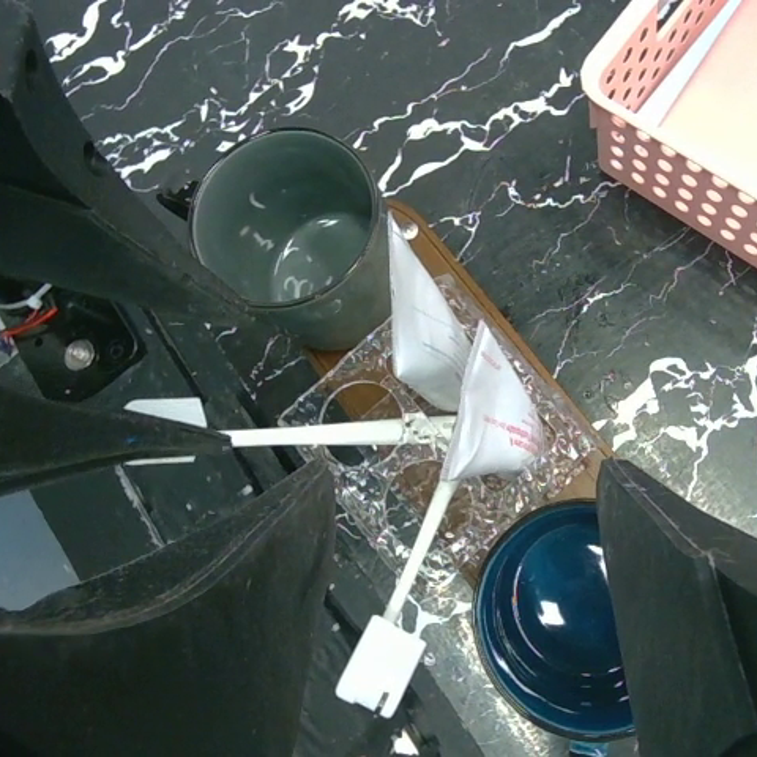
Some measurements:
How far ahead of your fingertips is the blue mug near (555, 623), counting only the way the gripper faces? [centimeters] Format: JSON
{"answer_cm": 3.4}
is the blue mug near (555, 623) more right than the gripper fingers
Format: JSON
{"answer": true}
